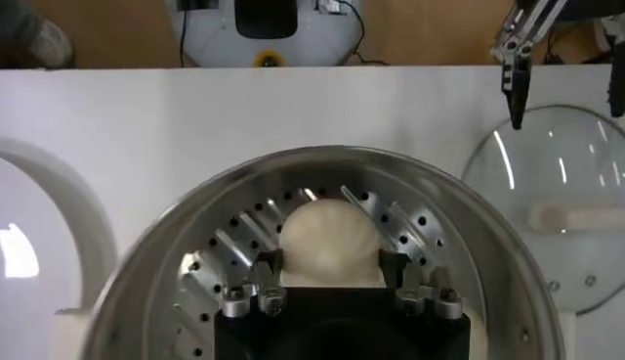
Relative to the camera, is the surface at [382, 195] nearer than the surface at [597, 134]?
(1) Yes (2) No
(1) Yes
What is the distance between the camera and the surface at [126, 22]?
(1) 44 inches (2) 93 inches
(1) 44 inches
Okay, the surface at [271, 146] versus the surface at [444, 236]: which one's closer to the camera?
(1) the surface at [444, 236] (2) the surface at [271, 146]
(1) the surface at [444, 236]
Now find how far the surface at [446, 124] is from the surface at [597, 134].
(1) 13 inches (2) 9 inches
(2) 9 inches
How far does the camera sit from the surface at [446, 124]?
(1) 10 inches (2) 17 inches (3) 44 inches (4) 27 inches
(2) 17 inches
Please estimate how far the surface at [444, 236] lies from the surface at [212, 87].
(1) 22 inches (2) 67 inches (3) 12 inches (4) 38 inches
(3) 12 inches
Determine the distance from the surface at [382, 195] to the surface at [126, 22].
(1) 23 inches (2) 5 inches (3) 11 inches (4) 49 inches
(4) 49 inches
